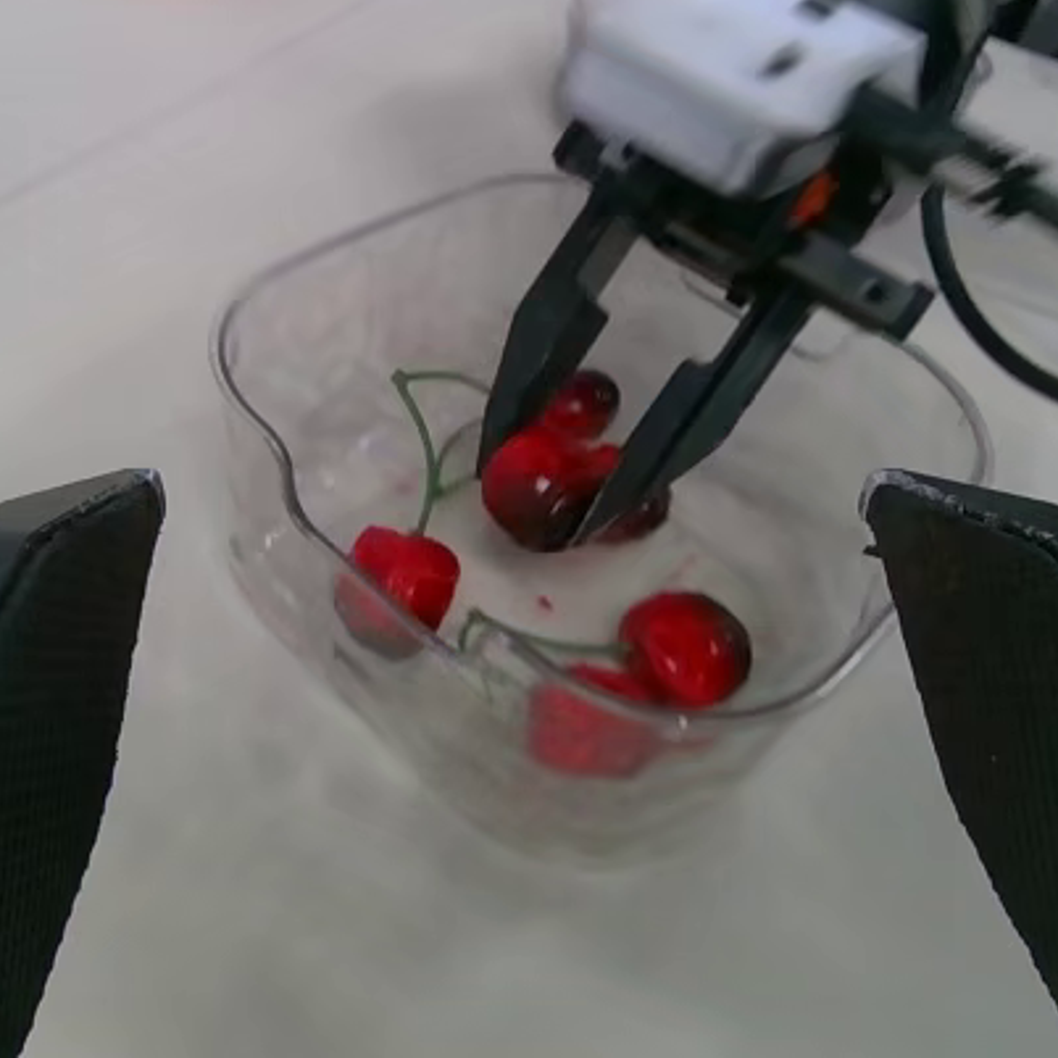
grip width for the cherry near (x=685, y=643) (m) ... 0.03
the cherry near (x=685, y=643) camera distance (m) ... 0.25
